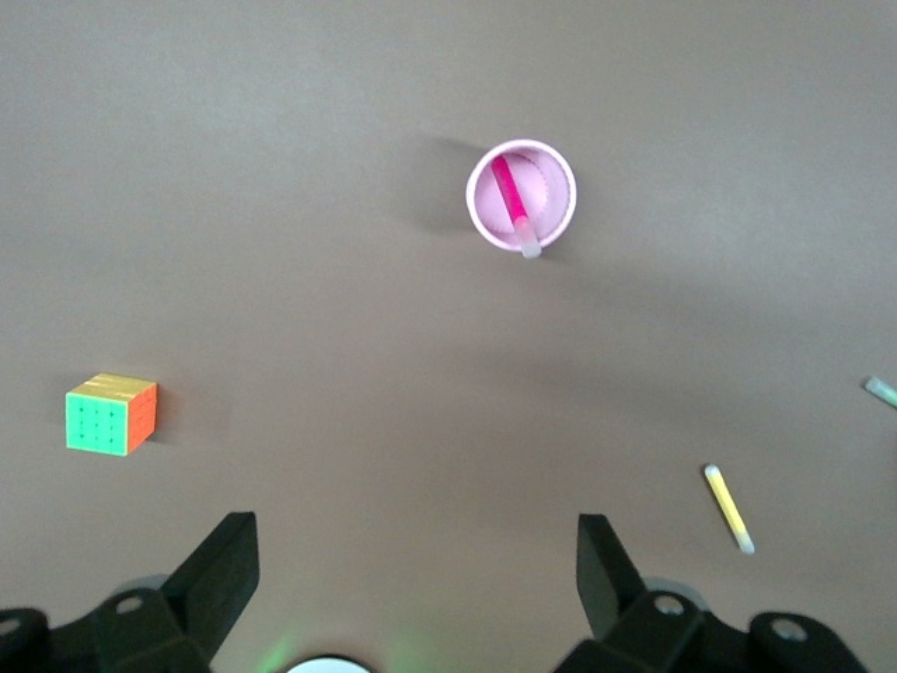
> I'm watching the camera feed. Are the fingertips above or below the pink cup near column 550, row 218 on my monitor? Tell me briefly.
In the image, the fingertips are below the pink cup near column 550, row 218.
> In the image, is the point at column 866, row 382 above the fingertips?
Yes.
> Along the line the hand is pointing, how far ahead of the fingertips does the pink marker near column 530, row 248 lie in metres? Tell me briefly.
Still 0.298 metres.
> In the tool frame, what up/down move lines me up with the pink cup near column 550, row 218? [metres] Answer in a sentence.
In the gripper's own frame, the vertical correction needed to align with the pink cup near column 550, row 218 is 0.147 metres up.
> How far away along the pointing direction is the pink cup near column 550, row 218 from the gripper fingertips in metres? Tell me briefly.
0.354 metres along the approach axis.
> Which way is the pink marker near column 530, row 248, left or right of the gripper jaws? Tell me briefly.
Right, that's it.
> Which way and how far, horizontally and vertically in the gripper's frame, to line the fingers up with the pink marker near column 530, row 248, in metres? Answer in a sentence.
It's 0.074 metres right and 0.114 metres up in the gripper's frame.
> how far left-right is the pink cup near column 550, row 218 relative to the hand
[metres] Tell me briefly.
Estimate: 0.100 metres right.
